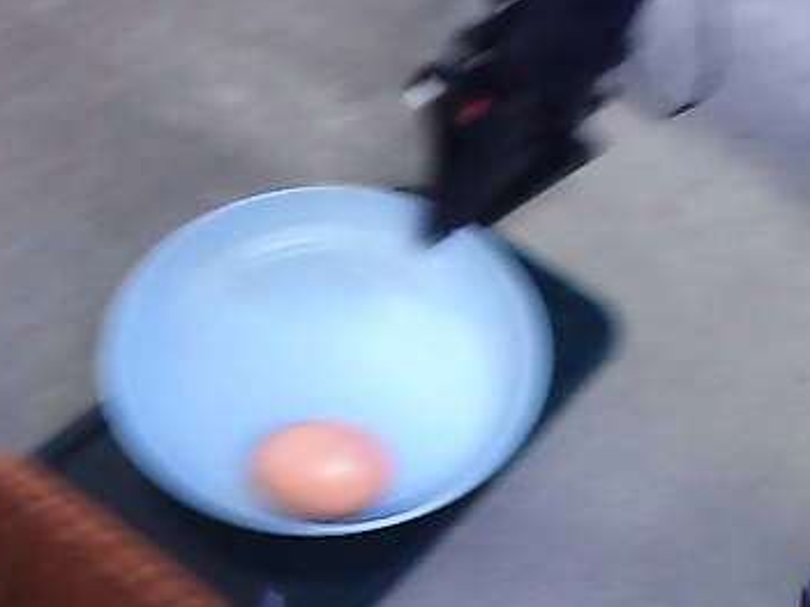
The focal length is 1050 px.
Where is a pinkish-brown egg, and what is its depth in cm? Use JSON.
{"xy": [321, 469], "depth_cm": 45.2}
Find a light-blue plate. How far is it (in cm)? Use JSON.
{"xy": [289, 308], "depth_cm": 54.9}
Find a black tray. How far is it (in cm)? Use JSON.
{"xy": [331, 580], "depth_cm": 46.0}
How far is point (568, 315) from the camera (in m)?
0.565
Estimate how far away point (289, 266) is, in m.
0.565
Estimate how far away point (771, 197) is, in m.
0.640
